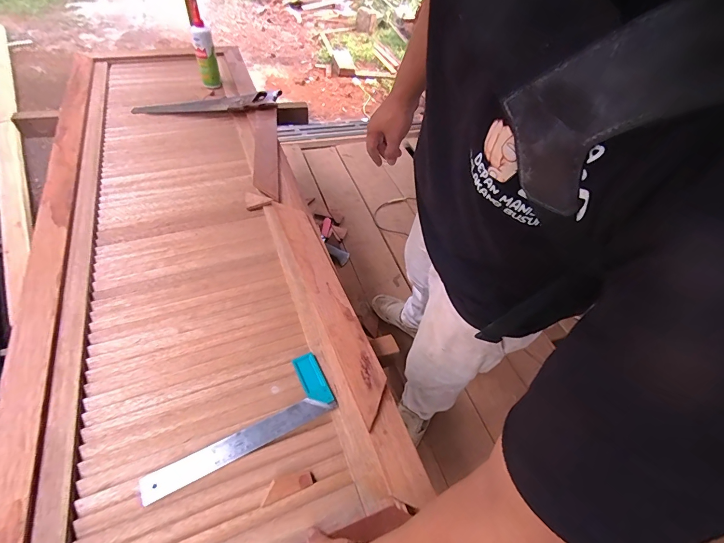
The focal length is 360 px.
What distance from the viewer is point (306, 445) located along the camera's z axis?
58.1 centimetres

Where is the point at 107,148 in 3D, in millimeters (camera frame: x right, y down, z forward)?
(-716, -347, 1010)

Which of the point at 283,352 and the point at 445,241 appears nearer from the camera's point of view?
the point at 445,241

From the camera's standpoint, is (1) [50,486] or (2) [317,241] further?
(2) [317,241]

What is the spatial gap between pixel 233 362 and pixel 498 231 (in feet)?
1.775

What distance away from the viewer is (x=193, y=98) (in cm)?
122.4

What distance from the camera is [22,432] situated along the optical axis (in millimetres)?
516

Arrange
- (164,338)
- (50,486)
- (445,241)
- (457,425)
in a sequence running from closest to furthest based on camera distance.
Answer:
(445,241) < (50,486) < (164,338) < (457,425)

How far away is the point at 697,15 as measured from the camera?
4.74 inches

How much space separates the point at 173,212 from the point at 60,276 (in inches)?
10.80

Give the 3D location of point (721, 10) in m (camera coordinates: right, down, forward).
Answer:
(0.116, -0.084, 0.116)

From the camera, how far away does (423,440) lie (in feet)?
3.447

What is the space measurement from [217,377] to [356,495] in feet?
1.002

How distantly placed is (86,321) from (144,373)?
16.2 centimetres

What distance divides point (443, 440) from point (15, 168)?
2659 millimetres

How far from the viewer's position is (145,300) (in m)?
0.717

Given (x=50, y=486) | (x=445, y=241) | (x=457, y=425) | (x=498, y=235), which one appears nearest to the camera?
(x=498, y=235)

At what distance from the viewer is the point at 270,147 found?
106.2cm

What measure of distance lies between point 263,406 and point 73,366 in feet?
1.073

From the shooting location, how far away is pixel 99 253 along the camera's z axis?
76.9cm

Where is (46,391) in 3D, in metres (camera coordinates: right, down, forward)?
(-0.493, 0.188, 0.560)

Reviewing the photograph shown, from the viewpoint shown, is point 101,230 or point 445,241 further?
point 101,230

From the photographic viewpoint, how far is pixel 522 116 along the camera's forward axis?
188 mm
